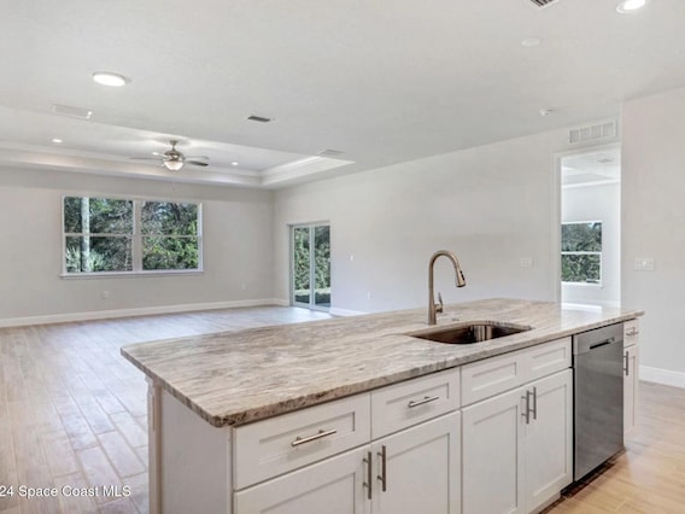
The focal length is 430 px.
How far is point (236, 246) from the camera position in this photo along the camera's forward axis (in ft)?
31.6

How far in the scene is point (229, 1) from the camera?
96.1 inches

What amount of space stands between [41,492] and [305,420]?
6.61 feet

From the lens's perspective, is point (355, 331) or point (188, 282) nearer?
point (355, 331)

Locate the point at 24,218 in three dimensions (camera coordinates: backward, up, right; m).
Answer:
(-7.36, 0.64, -5.36)

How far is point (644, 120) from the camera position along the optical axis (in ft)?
12.9

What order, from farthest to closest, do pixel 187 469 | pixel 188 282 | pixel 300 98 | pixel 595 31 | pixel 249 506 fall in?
1. pixel 188 282
2. pixel 300 98
3. pixel 595 31
4. pixel 187 469
5. pixel 249 506

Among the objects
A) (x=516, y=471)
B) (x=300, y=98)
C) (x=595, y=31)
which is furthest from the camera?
(x=300, y=98)

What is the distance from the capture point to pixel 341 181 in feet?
26.8

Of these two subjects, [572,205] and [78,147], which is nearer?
[78,147]

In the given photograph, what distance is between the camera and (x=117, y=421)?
127 inches

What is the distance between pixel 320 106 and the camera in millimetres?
4181

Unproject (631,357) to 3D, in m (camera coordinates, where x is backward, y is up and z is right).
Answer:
(-2.59, -0.63, 1.80)

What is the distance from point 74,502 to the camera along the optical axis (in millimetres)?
2204

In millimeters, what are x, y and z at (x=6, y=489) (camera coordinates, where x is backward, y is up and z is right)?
(-2323, -1235, -1786)

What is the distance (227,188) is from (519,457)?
865 cm

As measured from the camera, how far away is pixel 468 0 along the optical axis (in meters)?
2.39

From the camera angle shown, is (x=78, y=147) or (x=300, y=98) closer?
(x=300, y=98)

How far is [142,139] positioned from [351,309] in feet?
14.7

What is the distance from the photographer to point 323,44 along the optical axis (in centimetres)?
291

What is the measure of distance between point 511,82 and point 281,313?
628 centimetres

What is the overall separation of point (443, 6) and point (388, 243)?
4952 millimetres

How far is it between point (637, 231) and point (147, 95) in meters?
4.74
